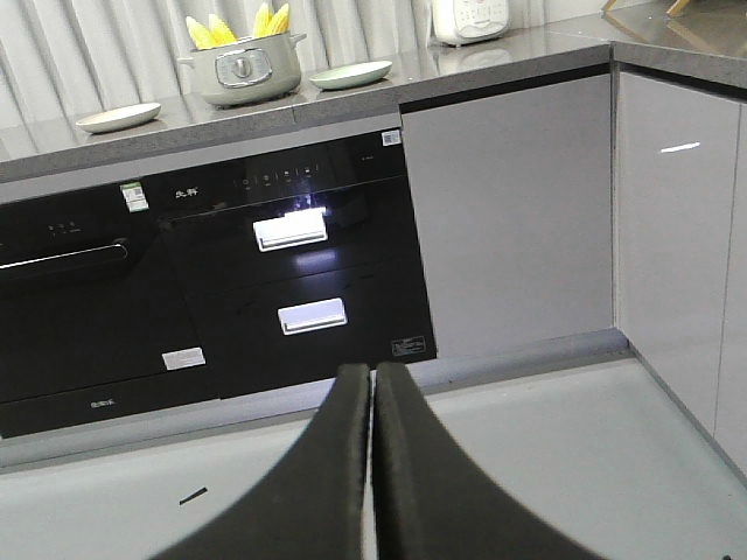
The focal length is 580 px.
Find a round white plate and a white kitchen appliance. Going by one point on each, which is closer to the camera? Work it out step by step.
Round white plate: pixel (123, 117), depth: about 133.0 cm
White kitchen appliance: pixel (462, 22), depth: about 159.0 cm
Compare the depths: 133.0 < 159.0
Closer: round white plate
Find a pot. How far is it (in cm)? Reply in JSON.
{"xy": [248, 70], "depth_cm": 128.3}
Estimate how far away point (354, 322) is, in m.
1.484
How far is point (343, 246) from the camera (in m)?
1.393
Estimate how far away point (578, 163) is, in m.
1.333
